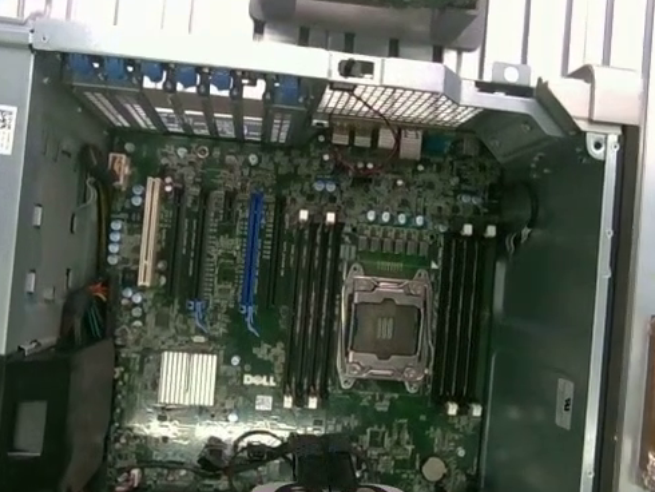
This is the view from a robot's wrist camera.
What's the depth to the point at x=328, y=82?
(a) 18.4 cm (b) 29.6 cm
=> (b)
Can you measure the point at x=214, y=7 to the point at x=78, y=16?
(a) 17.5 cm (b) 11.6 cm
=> (b)
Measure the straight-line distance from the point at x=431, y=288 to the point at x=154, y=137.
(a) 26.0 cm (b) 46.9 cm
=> (a)
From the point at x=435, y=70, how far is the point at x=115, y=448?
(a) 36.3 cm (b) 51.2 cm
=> (a)
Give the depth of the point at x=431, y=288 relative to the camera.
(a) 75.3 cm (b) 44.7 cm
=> (b)
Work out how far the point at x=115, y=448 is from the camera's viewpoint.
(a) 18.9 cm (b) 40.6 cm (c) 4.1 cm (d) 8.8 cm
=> (b)
